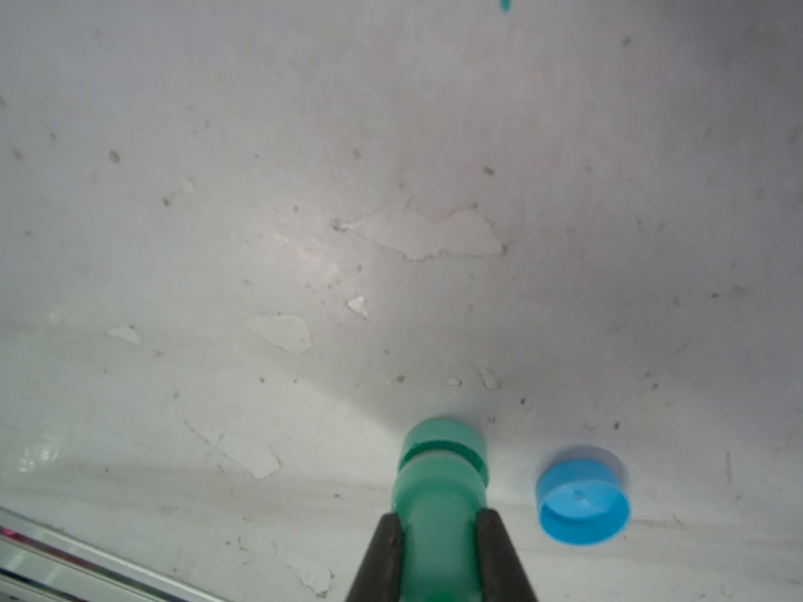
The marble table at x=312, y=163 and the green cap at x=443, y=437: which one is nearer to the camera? Closer: the marble table
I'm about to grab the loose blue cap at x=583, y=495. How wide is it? Around 2.7cm across.
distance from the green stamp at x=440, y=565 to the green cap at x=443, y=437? My estimate is 3.4cm.
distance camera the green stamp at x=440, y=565 That's 7.6cm.
